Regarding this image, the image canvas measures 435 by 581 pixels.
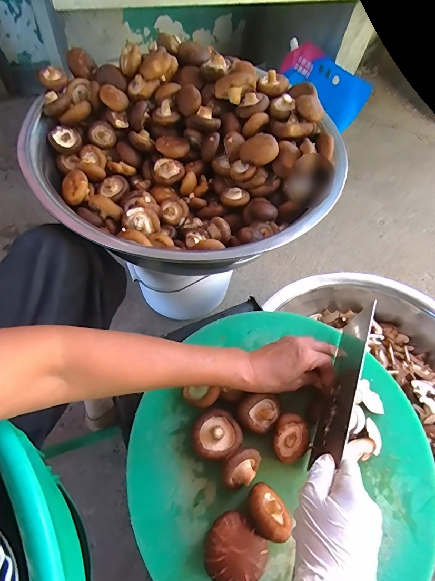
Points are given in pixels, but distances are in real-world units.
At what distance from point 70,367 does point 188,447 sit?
21.1 centimetres

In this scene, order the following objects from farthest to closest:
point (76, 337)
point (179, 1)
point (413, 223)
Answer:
point (413, 223), point (179, 1), point (76, 337)

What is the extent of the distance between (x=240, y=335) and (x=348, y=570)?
30.3 centimetres

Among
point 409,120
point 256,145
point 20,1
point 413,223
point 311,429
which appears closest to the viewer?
point 311,429

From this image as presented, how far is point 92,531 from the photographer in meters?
0.645

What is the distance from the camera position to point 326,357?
0.418 m

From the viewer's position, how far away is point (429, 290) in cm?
103.5

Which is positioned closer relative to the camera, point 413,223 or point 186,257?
point 186,257

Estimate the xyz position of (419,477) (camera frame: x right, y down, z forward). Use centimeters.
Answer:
(27.4, 25.3, 42.1)

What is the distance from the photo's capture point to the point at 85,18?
0.595 meters

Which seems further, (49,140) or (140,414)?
(49,140)

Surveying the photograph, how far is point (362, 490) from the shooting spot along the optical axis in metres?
0.293

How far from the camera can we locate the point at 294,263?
1027 mm

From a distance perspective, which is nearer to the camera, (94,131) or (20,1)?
(94,131)

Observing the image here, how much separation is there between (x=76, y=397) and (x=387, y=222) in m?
1.193

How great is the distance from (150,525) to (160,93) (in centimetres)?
64.4

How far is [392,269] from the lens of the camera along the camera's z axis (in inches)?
41.58

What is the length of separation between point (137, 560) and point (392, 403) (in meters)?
0.581

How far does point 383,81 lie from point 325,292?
135.7 cm

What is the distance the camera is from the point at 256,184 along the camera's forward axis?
552 millimetres

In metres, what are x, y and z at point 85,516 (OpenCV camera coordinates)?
(-0.278, 0.475, 0.655)

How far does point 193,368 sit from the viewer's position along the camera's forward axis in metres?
0.349

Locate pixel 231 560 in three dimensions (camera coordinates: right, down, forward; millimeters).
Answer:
(16, 289, 334)
